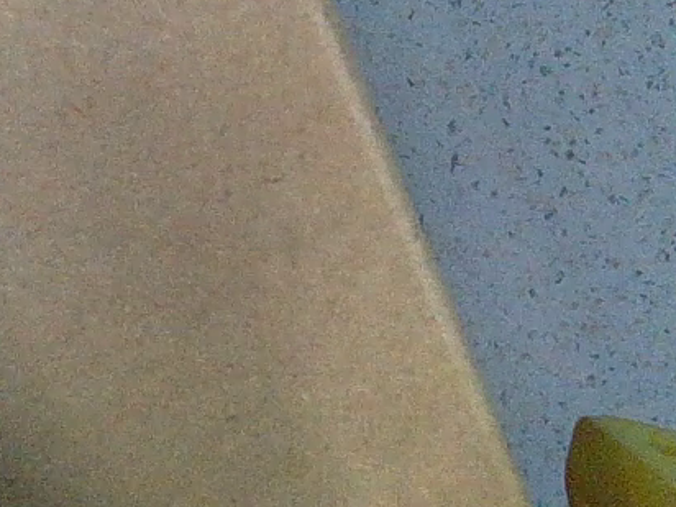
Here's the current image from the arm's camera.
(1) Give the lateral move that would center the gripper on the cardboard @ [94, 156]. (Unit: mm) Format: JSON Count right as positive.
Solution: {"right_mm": -19}
